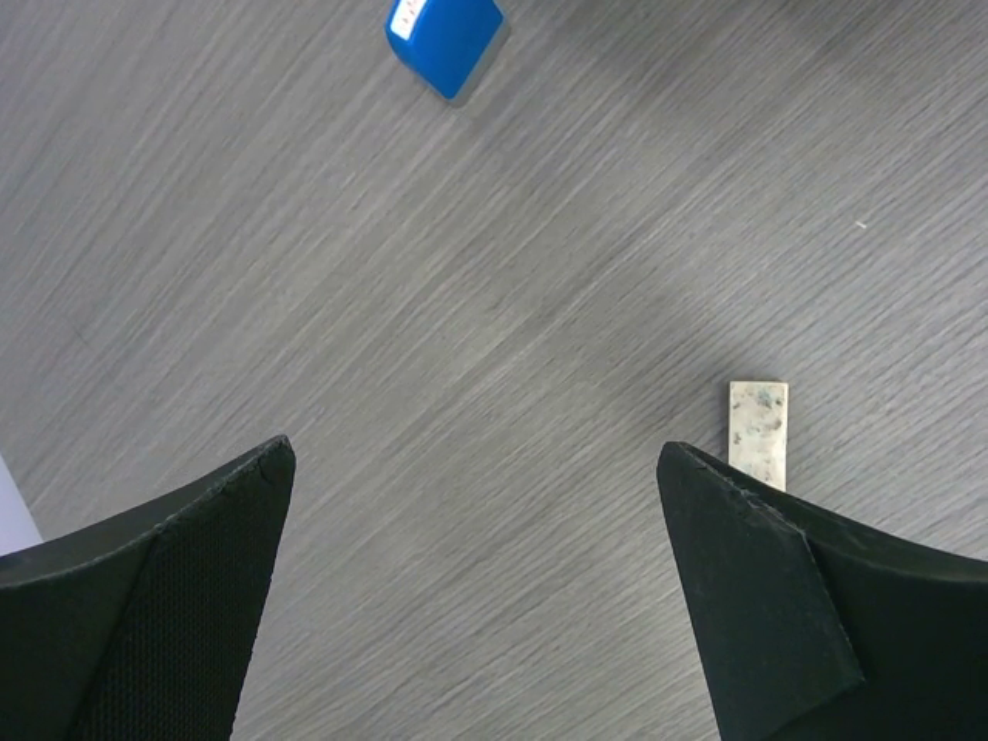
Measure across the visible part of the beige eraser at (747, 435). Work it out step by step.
True size ≈ 2.0 cm
Opposite edges: (727, 435), (785, 436)
Apparent size = √((785 − 727)² + (436 − 435)²) = 58 px
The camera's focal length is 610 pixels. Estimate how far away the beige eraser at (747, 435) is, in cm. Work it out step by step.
Distance = focal length × true size ÷ apparent size = 610 × 2.0 ÷ 58 = 21.0 cm
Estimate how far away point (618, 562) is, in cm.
25.6
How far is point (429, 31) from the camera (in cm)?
23.8
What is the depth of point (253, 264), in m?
0.33
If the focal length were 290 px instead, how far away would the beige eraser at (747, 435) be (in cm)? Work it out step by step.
Distance = focal length × true size ÷ apparent size = 290 × 2.0 ÷ 58 = 10.0 cm
